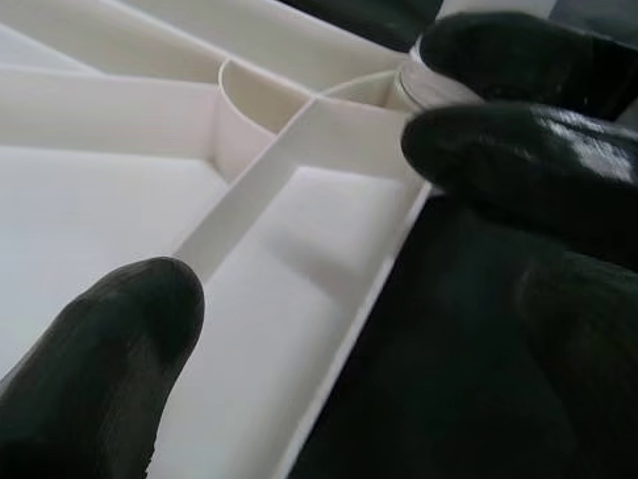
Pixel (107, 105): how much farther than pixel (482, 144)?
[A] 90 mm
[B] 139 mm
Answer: A
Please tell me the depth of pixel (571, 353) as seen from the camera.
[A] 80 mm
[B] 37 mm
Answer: A
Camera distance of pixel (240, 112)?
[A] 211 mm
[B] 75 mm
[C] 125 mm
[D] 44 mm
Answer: A
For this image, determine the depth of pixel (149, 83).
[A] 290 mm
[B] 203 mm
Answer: B
